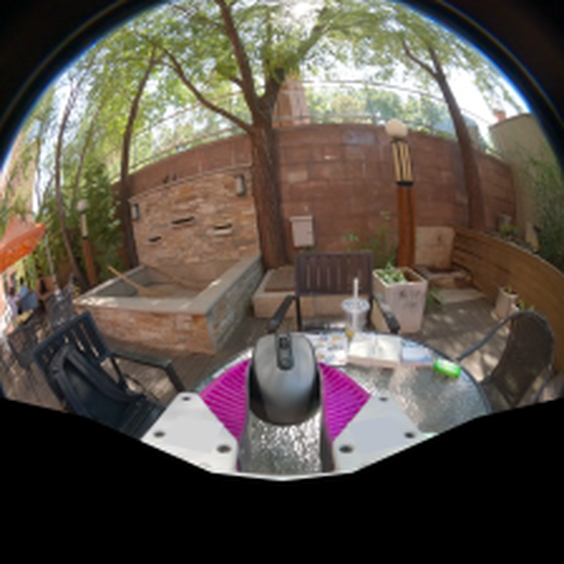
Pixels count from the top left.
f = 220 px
By what amount is the point at [164, 195] deeper than the point at [268, 104]? Measure in m. Round it.
0.8 meters more distance.

Which is nearer to the camera, would you say: the point at [129, 149] or the point at [426, 419]?
Pretty sure it's the point at [426, 419].

hey which is further back, the point at [154, 348] or the point at [300, 117]
My answer is the point at [300, 117].

Can you tell how far the point at [331, 305] is from the camera? Measure in m. Round it.
The depth is 2.3 meters.

What is the direct line distance between the point at [164, 195] and the point at [129, 149]? Measure in m. Round it.
I get 1.6 meters.

The point at [154, 348] is how far from the point at [268, 104]? Measure in m. Round it.
Best guess: 3.6 meters.

